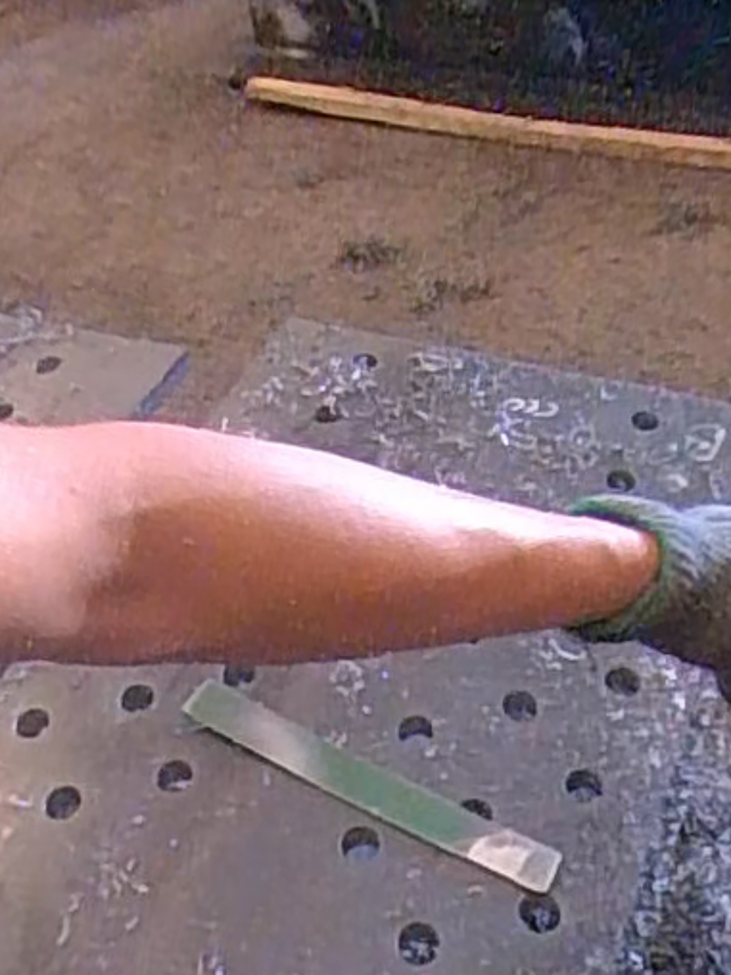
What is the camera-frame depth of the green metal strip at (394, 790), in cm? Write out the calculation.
Edges: (189, 696), (554, 880)
Actual size across the view ≈ 27.4 cm
Size in pixels = √((554 − 189)² + (880 − 696)²) = 409 px
Focal length ≈ 1130 px
Depth = focal length × actual size ÷ size in pixels = 1130 × 27.4 ÷ 409 = 75.7 cm
